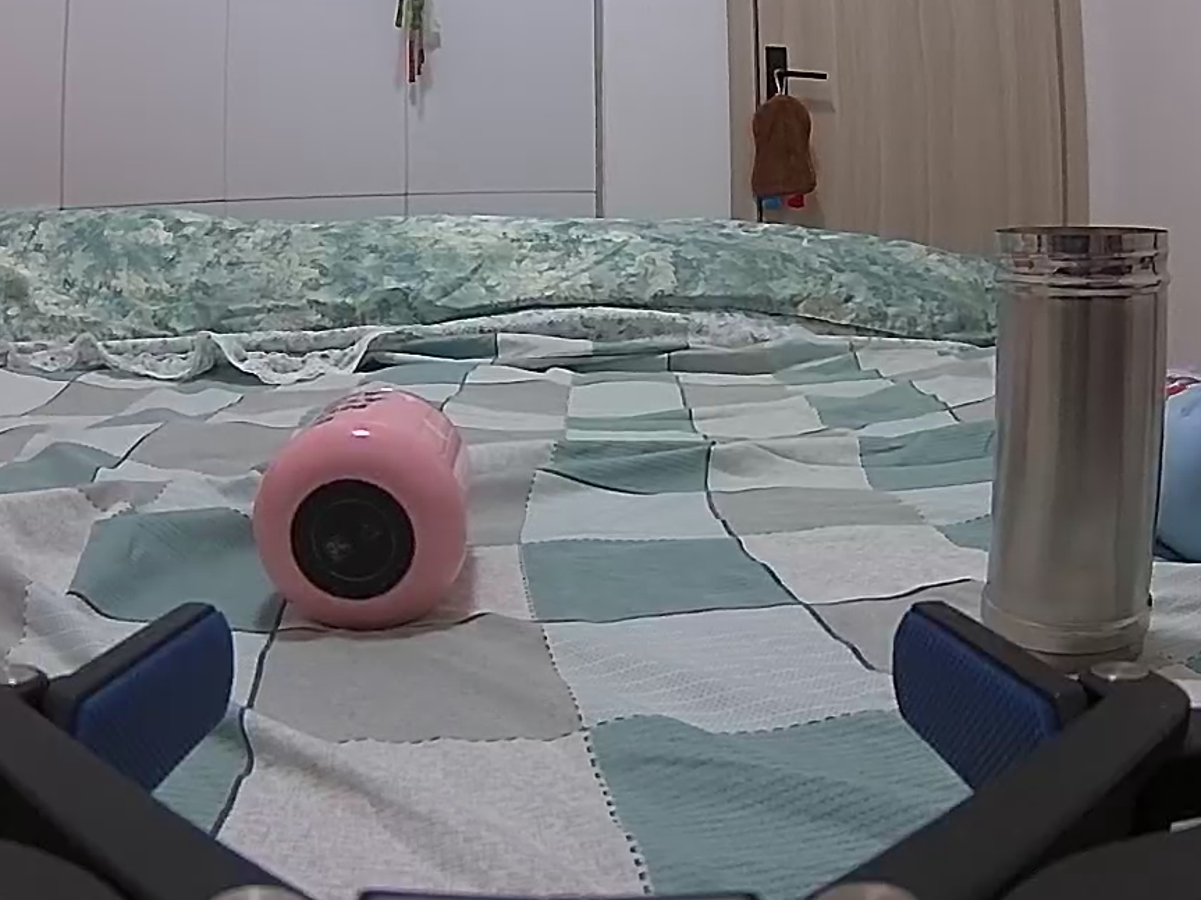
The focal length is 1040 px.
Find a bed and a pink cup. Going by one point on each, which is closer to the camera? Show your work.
Bed: at (683, 680), depth: about 31.2 cm
Pink cup: at (366, 520), depth: about 36.2 cm
Compare the depths: 31.2 < 36.2
Closer: bed
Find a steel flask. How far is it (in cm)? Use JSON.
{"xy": [1073, 441], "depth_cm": 30.2}
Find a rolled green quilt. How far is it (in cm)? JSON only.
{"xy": [350, 277], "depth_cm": 117.3}
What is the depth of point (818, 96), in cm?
229.5
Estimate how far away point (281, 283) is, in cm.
118.8
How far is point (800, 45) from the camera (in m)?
2.282
